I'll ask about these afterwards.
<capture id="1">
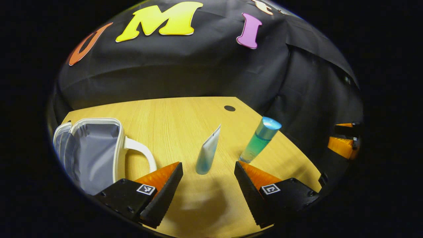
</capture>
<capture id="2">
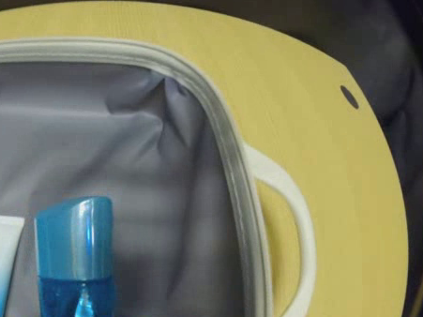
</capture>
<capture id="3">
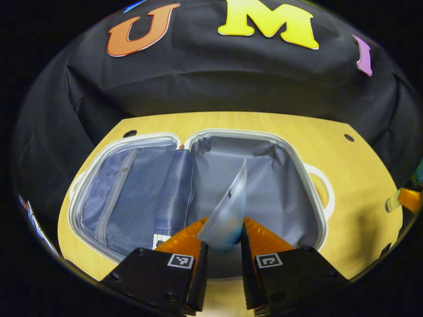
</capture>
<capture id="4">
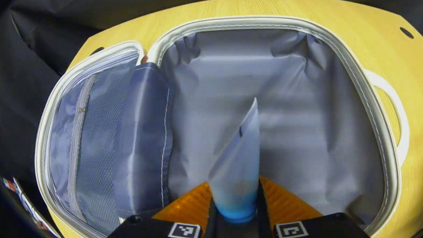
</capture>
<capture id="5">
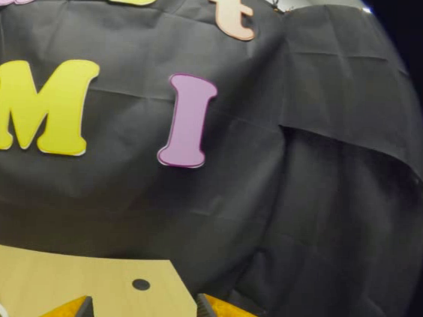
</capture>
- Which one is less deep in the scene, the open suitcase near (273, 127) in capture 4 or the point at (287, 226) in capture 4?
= point at (287, 226) in capture 4
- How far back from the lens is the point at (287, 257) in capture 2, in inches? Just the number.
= 10.3
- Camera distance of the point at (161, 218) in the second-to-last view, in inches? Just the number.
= 3.2
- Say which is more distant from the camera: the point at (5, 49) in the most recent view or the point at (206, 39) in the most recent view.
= point at (206, 39) in the most recent view
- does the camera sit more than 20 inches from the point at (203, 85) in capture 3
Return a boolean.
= False
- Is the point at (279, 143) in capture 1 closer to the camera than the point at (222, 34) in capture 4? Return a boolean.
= False
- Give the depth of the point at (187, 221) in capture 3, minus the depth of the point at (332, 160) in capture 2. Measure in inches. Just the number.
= -7.4
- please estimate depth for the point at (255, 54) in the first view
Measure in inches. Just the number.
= 16.8
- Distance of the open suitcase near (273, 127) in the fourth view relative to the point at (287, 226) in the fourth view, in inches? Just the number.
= 4.7
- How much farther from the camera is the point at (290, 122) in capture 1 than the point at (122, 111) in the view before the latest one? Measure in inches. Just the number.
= 18.1
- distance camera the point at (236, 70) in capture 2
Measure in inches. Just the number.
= 15.6
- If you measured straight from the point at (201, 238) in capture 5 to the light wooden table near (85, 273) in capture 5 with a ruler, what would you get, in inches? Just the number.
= 17.3
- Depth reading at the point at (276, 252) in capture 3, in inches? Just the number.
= 2.6
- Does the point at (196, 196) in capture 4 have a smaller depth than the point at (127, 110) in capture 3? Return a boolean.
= True
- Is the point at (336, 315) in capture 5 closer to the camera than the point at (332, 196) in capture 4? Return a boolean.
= False
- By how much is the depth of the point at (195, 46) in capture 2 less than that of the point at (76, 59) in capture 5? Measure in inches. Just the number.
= 8.8
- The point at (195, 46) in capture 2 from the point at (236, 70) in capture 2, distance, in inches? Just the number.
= 2.6
